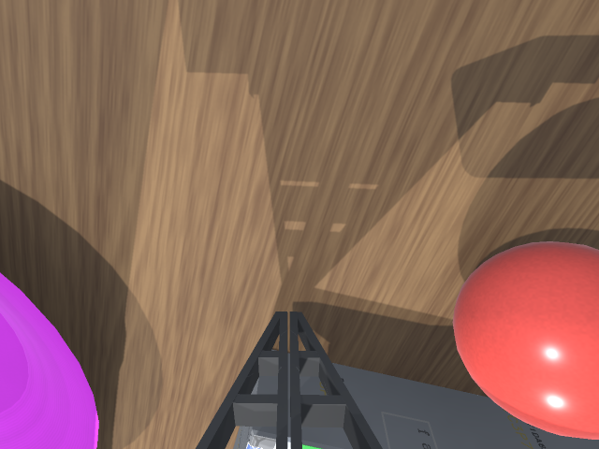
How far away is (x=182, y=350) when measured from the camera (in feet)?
0.408

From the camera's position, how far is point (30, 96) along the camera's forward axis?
0.086 m

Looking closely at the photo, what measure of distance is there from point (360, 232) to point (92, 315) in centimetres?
9.2

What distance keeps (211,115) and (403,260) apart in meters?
0.065

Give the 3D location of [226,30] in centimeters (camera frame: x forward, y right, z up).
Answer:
(8.0, -1.6, 4.3)

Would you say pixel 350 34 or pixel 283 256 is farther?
pixel 283 256

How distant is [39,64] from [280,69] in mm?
57

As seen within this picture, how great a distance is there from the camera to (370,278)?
109 mm

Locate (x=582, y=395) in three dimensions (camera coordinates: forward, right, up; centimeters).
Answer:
(7.1, 5.2, -3.1)

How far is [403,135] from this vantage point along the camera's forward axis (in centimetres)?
9.0

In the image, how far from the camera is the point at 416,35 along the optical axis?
0.080m

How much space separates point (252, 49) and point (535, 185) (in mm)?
77

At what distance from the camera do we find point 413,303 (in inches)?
4.46

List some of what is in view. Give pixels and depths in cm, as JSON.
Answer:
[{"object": "ball", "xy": [568, 340], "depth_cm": 7.1}]

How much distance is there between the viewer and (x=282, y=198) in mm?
98

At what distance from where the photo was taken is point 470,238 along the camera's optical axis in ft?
0.338
